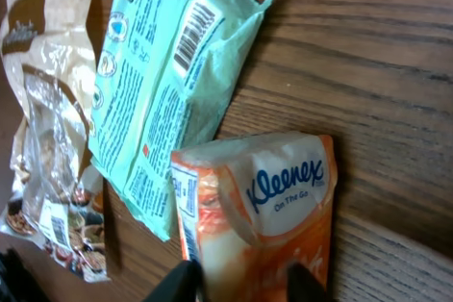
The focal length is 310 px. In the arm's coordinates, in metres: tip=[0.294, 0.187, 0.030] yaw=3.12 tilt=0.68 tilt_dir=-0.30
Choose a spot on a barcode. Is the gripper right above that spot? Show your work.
Barcode: at (201, 16)
Spot straight below the gripper: (243, 277)
Offset right in the picture ≈ -0.037 m
Offset up in the picture ≈ 0.081 m
Picture right, in the arm's axes = (cos(yaw), sin(yaw)) = (cos(3.12), sin(3.12)) = (-1.000, 0.022)
Picture up, in the arm's axes = (-sin(yaw), cos(yaw)) = (-0.022, -1.000)
Move = offset right × picture right + offset up × picture up = -0.037 × (-1.000, 0.022) + 0.081 × (-0.022, -1.000) = (0.035, -0.082) m
Goal = tip + move = (0.294, 0.187) + (0.035, -0.082) = (0.329, 0.105) m
Length of the move = √(0.035² + (-0.082)²) = 0.089 m
Lined up (within 0.02 m)? 0.089 ≥ 0.02, so no
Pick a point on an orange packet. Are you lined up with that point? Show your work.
Orange packet: at (254, 182)
Spot straight below the gripper: (243, 277)
Offset right in the picture ≈ 0.004 m
Offset up in the picture ≈ 0.032 m
Picture right, in the arm's axes = (cos(yaw), sin(yaw)) = (cos(3.12), sin(3.12)) = (-1.000, 0.022)
Picture up, in the arm's axes = (-sin(yaw), cos(yaw)) = (-0.022, -1.000)
Move = offset right × picture right + offset up × picture up = 0.004 × (-1.000, 0.022) + 0.032 × (-0.022, -1.000) = (-0.005, -0.032) m
Goal = tip + move = (0.294, 0.187) + (-0.005, -0.032) = (0.289, 0.155) m
Length of the move = √((-0.005)² + (-0.032)²) = 0.032 m
Lined up (within 0.02 m)? 0.032 ≥ 0.02, so no
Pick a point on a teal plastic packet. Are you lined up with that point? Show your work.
Teal plastic packet: at (182, 33)
Spot straight below the gripper: (243, 277)
Offset right in the picture ≈ -0.048 m
Offset up in the picture ≈ 0.076 m
Picture right, in the arm's axes = (cos(yaw), sin(yaw)) = (cos(3.12), sin(3.12)) = (-1.000, 0.022)
Picture up, in the arm's axes = (-sin(yaw), cos(yaw)) = (-0.022, -1.000)
Move = offset right × picture right + offset up × picture up = -0.048 × (-1.000, 0.022) + 0.076 × (-0.022, -1.000) = (0.046, -0.077) m
Goal = tip + move = (0.294, 0.187) + (0.046, -0.077) = (0.340, 0.110) m
Length of the move = √(0.046² + (-0.077)²) = 0.090 m
Lined up (within 0.02 m)? 0.090 ≥ 0.02, so no
